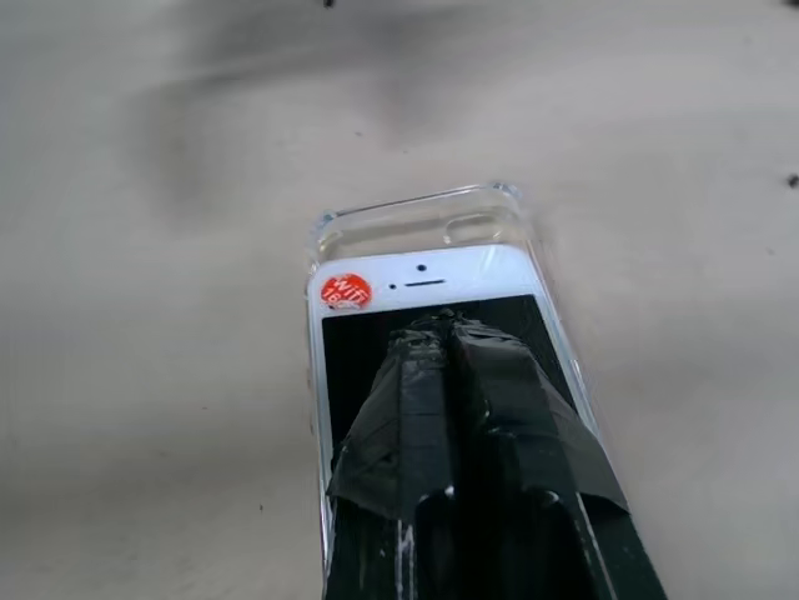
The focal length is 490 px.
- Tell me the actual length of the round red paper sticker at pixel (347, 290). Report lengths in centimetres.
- 1.2 centimetres.
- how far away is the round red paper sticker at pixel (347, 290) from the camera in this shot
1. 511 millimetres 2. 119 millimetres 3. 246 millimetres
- 2
